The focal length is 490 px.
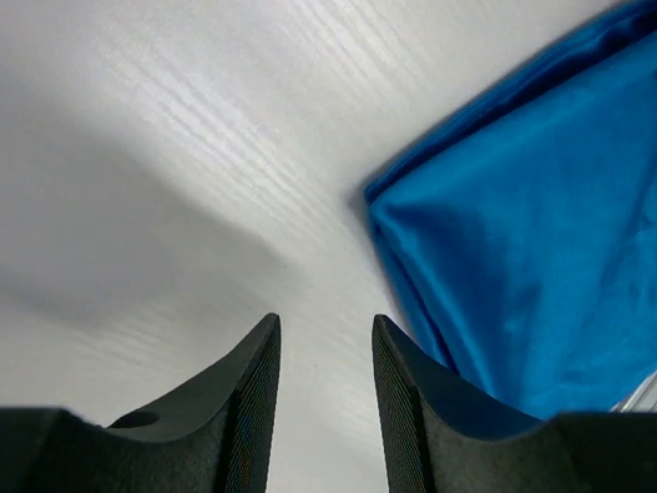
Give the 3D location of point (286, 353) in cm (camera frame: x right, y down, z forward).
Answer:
(-1.6, 4.1, 18.8)

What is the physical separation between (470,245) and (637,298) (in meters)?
0.158

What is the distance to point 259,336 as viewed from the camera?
0.124 metres

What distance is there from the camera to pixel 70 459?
3.6cm

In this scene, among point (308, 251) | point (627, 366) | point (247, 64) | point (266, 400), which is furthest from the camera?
point (627, 366)

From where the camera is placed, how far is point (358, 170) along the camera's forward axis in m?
0.176

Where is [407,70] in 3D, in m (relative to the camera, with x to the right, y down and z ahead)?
(0.027, -0.061, 0.173)

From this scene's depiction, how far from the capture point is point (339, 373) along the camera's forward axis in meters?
0.205

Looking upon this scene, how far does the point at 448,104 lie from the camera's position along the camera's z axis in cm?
18.6

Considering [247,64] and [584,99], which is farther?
[584,99]

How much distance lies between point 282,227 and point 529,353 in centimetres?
16.3

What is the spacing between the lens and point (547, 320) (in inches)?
9.98

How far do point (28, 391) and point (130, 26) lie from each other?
11.0cm

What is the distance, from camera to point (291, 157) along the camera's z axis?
16.3 cm

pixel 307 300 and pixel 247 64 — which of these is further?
pixel 307 300

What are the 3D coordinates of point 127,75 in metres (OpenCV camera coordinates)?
(-0.054, -0.046, 0.133)

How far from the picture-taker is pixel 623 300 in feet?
0.944

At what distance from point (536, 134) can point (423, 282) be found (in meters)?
0.079

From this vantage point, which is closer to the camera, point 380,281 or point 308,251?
point 308,251

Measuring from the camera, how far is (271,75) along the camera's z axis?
0.151m

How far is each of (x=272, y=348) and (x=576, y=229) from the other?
0.186 m

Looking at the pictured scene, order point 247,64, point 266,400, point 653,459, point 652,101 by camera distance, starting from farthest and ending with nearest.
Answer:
point 652,101 → point 247,64 → point 266,400 → point 653,459
